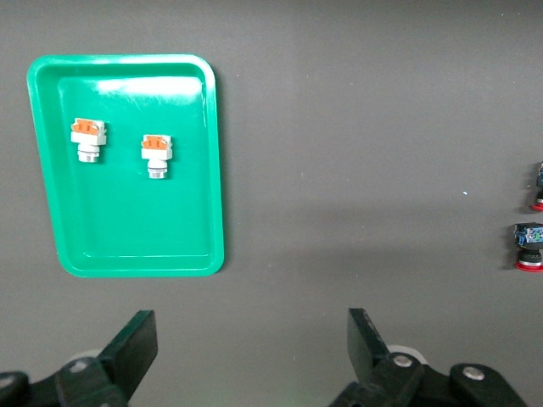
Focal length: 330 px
distance from camera to the tray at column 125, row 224?
0.533m
Is the gripper currently to the right of the tray, so that it must move left? Return a boolean.
true
